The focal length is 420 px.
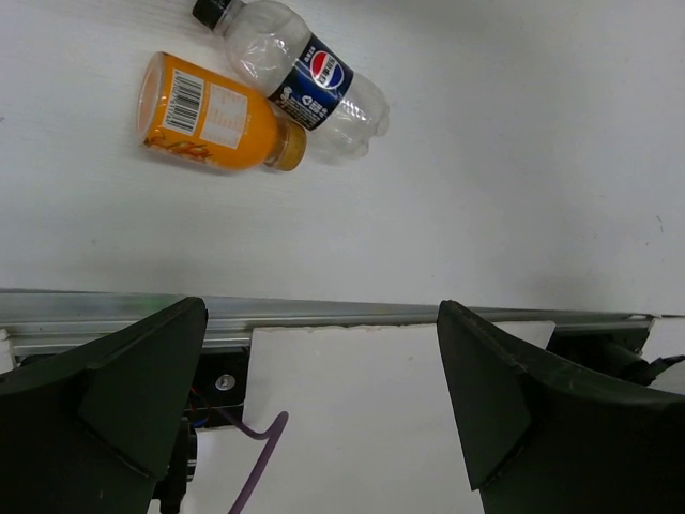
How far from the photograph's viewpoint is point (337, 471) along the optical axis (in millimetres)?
546

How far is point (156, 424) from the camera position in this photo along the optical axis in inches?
4.38

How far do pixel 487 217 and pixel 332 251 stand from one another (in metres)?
0.178

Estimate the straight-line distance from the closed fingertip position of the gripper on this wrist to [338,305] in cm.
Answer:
29.8

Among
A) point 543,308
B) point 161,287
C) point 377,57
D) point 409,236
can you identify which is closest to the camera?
point 377,57

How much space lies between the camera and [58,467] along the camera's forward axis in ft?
0.239

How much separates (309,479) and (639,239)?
1.748 feet

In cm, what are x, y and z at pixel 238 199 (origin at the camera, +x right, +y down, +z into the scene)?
(-8.3, -5.3, 36.4)

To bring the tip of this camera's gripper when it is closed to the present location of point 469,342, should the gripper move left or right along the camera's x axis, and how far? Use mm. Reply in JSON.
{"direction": "right", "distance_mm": 42}

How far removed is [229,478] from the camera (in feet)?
1.608

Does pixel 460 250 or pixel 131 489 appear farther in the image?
pixel 460 250

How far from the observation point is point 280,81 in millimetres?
288

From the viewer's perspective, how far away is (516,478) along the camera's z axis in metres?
0.085

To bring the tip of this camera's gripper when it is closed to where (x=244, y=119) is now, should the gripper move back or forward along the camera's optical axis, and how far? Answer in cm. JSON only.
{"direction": "forward", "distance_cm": 13.3}

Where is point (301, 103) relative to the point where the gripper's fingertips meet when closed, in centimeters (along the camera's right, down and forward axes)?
(-1.8, -12.9, 14.8)

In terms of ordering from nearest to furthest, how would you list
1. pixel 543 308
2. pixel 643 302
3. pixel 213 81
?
pixel 213 81
pixel 543 308
pixel 643 302

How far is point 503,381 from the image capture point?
0.092 meters

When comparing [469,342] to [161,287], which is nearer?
[469,342]

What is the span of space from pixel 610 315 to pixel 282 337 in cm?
48.4

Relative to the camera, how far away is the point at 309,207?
0.388m

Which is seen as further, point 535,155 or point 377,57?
point 535,155

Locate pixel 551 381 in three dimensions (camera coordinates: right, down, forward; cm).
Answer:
(4.0, 2.2, 7.6)

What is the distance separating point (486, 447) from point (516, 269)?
44.1 centimetres

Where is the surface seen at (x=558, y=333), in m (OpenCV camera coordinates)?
(0.307, 0.099, 0.572)

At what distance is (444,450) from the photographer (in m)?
0.599

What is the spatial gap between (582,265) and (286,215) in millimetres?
396

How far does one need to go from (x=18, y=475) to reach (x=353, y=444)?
514mm
